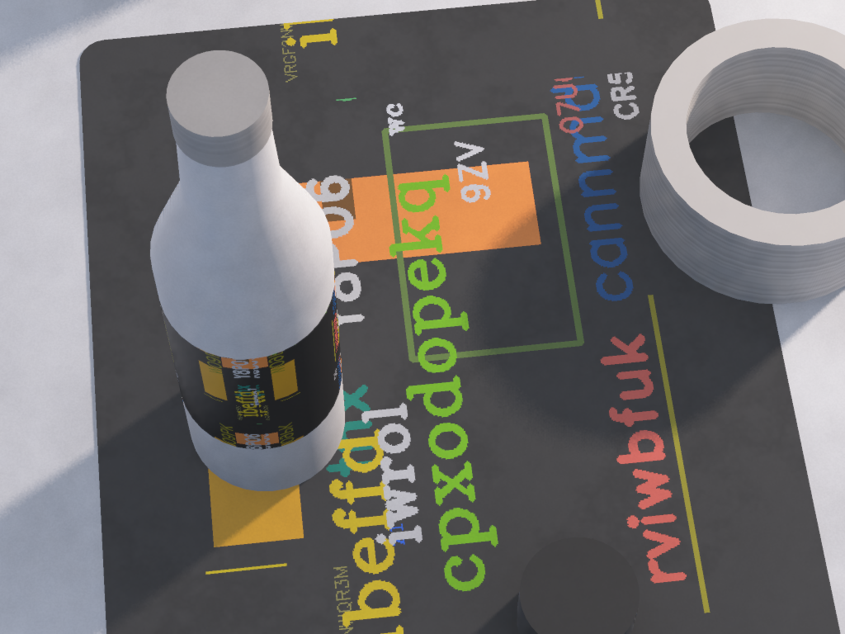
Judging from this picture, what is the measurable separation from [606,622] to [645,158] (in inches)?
7.69

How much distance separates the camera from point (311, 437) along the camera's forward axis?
0.801 m

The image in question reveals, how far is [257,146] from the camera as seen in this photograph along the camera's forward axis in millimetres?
644

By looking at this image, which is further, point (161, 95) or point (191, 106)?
point (161, 95)

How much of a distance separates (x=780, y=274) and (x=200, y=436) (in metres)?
0.231

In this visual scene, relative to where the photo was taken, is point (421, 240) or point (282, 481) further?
point (421, 240)

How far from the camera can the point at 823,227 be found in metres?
0.826

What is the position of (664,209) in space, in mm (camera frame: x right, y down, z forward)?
(95, -42, 853)

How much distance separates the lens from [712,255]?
2.778 feet

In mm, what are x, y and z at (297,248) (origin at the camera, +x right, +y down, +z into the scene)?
(-40, -22, 697)

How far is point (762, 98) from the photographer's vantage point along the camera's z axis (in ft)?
2.942

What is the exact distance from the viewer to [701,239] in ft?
2.763

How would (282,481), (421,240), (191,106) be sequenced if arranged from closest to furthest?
(191,106) < (282,481) < (421,240)

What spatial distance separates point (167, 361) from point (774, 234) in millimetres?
240

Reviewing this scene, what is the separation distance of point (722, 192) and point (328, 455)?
180 millimetres

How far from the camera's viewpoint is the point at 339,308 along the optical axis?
0.865m

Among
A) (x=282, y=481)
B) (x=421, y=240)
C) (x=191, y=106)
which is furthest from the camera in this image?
(x=421, y=240)

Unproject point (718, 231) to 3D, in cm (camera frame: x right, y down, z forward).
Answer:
(11.3, -3.2, 83.0)

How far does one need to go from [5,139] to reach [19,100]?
2.0cm

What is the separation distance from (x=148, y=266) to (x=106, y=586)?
0.136 metres

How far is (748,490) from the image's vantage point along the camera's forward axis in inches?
32.65

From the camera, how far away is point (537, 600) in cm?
78.0
